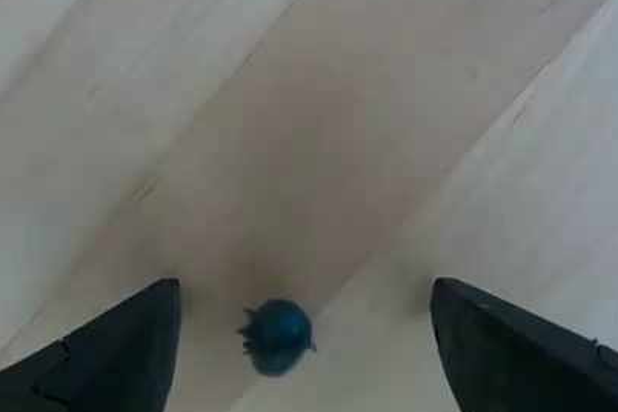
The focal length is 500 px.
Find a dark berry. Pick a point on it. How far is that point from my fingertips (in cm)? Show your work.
Where the fingertips would meet: at (293, 299), depth ≈ 11.0 cm
Dark berry: at (279, 334), depth ≈ 10.9 cm
Ahead = object depth - fingertip depth = 10.9 - 11.0 = -0.1 cm
Right of the fingertips ≈ -0.3 cm
Down from the fingertips ≈ 0.7 cm
Total distance = √(ahead² + right² + down²) = √((-0.1)² + (-0.3)² + 0.7²) = 0.8 cm
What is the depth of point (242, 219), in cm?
10.7
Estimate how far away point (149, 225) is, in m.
0.106
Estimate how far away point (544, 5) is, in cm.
10.3
